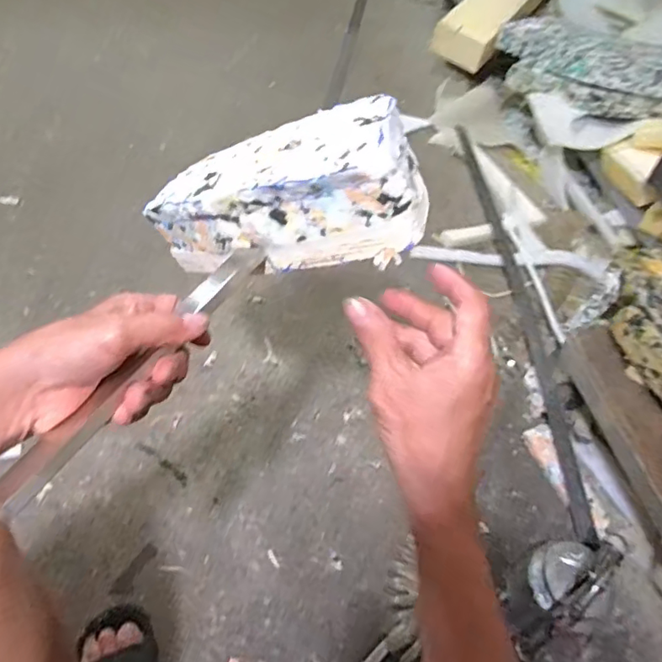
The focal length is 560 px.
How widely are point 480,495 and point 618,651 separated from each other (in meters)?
0.25

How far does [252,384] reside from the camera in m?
0.99

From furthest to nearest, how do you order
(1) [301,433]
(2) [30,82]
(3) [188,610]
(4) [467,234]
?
(2) [30,82], (4) [467,234], (1) [301,433], (3) [188,610]

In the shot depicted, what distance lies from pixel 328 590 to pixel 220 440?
270mm

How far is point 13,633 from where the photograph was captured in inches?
15.43

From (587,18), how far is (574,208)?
75.3cm

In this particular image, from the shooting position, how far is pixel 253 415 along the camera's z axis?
96.1 cm

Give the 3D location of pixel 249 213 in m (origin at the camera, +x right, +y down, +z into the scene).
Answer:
(-0.060, -0.089, 0.398)

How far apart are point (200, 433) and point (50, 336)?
2.068 feet

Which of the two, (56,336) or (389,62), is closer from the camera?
(56,336)

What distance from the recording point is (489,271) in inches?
46.36

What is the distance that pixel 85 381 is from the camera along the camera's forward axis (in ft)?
1.09

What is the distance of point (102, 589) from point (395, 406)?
2.110ft

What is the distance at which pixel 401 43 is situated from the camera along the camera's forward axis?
5.714ft

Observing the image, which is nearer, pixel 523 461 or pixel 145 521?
pixel 145 521

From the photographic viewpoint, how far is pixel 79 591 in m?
0.78

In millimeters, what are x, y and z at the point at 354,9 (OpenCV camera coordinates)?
(86, -1184, 1885)

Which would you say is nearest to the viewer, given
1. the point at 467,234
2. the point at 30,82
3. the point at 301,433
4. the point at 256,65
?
the point at 301,433

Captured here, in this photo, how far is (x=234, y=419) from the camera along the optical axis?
37.59 inches

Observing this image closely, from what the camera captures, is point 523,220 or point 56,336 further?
point 523,220

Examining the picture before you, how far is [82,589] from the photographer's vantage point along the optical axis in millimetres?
787

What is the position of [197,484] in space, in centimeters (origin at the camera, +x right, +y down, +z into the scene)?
(-20.7, 22.4, 89.1)

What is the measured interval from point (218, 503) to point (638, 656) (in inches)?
23.92
